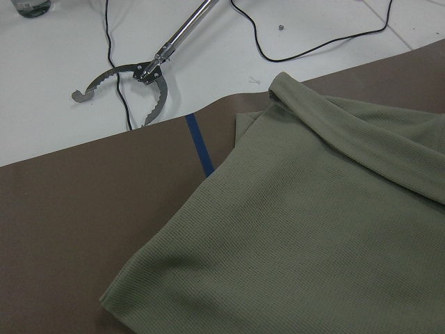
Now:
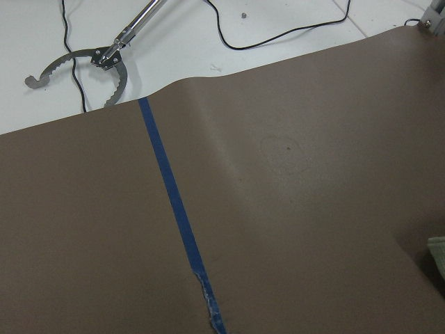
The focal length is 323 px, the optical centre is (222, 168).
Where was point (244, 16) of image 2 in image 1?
[281, 28]
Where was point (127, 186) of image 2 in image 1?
[176, 202]
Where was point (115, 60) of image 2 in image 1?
[156, 74]
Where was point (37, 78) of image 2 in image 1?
[83, 93]
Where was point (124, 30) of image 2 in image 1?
[164, 46]
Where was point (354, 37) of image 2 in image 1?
[396, 47]
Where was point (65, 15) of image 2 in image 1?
[108, 32]
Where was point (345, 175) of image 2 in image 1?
[396, 193]
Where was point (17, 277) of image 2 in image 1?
[75, 289]
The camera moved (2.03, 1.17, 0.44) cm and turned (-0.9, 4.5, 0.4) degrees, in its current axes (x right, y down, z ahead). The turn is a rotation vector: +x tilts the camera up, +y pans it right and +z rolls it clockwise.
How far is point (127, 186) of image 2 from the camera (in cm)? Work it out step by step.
Same point in image 1: (176, 202)
Lens distortion: small
Corrected for the turn = (176, 202) rotated by (0.9, -4.5, -0.4) degrees = (150, 198)
Parallax in x = 150 - 127 = 23 px
Pixels from centre = 150 - 222 = -72 px
Depth = (focal length * move right - pixels from centre * move ahead) / parallax = (323 * 2.03 - (-72) * 0.44) / 23 = (655.69 - (-31.68)) / 23 = 687.37 / 23 = 29.9 cm
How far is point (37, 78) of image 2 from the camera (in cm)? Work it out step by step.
Same point in image 1: (83, 93)
Lens distortion: small
Corrected for the turn = (83, 93) rotated by (0.9, -4.5, -0.4) degrees = (51, 86)
Parallax in x = 51 - 37 = 14 px
Pixels from centre = 51 - 222 = -171 px
Depth = (focal length * move right - pixels from centre * move ahead) / parallax = (323 * 2.03 - (-171) * 0.44) / 14 = (655.69 - (-75.24)) / 14 = 730.93 / 14 = 52.2 cm
